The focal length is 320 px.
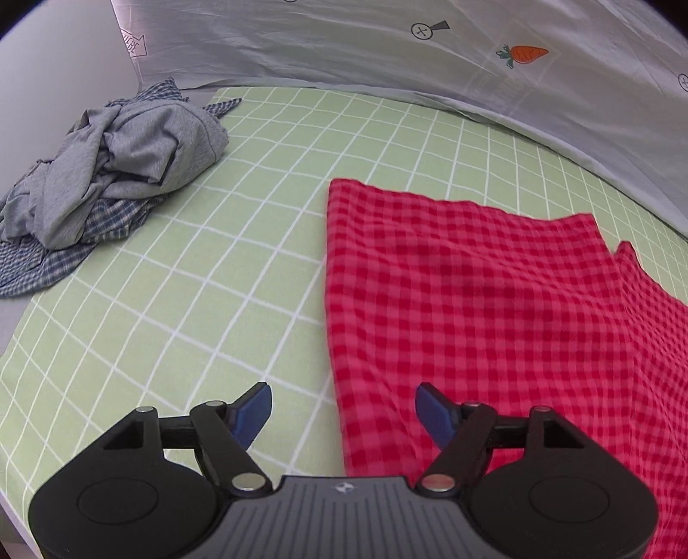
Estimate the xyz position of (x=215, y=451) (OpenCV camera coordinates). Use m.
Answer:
(-0.032, 0.034, 0.071)

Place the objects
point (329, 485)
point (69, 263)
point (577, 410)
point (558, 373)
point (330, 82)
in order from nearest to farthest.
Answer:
point (329, 485) → point (577, 410) → point (558, 373) → point (69, 263) → point (330, 82)

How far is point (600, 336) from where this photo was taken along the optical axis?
0.638ft

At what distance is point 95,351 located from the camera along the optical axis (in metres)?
0.199

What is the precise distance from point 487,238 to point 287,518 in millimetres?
263

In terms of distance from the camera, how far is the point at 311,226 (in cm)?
25.6

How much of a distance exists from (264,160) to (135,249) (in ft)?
0.514

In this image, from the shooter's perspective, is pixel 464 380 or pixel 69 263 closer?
pixel 464 380

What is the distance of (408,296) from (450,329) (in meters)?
0.037

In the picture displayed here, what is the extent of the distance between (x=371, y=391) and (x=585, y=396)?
6.39 inches

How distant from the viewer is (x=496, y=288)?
216mm

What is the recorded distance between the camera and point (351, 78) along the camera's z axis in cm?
37.9

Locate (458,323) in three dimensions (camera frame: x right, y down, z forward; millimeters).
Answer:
(79, 5, 213)

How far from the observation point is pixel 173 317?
0.705ft

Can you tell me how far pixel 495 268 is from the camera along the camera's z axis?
0.724 feet

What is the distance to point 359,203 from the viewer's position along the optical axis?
261 mm

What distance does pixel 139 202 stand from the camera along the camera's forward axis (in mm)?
248

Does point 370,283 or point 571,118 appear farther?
point 571,118

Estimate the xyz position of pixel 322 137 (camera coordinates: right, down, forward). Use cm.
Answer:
(-2.3, -20.0, 32.3)

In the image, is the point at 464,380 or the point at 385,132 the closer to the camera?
the point at 464,380

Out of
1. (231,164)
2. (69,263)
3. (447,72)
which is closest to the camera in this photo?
(69,263)

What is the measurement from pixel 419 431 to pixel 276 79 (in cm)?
50.9

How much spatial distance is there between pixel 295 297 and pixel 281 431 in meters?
0.093
